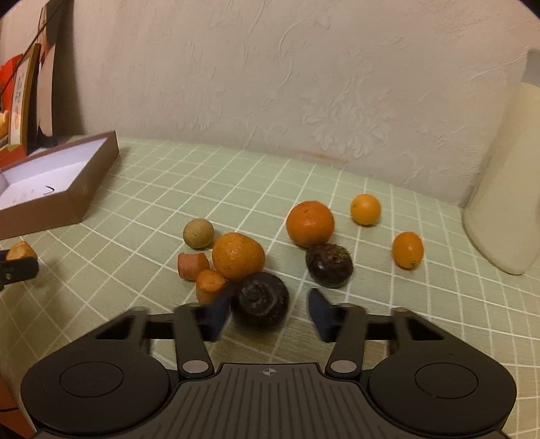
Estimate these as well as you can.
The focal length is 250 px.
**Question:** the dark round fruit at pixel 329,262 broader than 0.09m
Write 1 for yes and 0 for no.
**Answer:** 0

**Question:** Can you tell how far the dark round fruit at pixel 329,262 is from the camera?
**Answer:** I'd estimate 7.3in.

